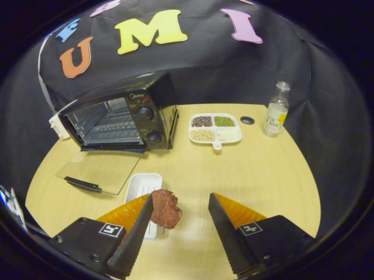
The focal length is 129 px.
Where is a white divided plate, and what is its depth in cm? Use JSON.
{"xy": [227, 135], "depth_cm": 35.0}
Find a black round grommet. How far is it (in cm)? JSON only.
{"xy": [248, 119], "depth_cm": 41.4}
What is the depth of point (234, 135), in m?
0.346
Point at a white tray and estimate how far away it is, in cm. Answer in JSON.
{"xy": [142, 185], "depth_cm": 25.7}
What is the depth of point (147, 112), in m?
0.239
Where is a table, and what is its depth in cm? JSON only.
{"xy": [261, 172], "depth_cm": 25.8}
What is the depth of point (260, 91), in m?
0.515
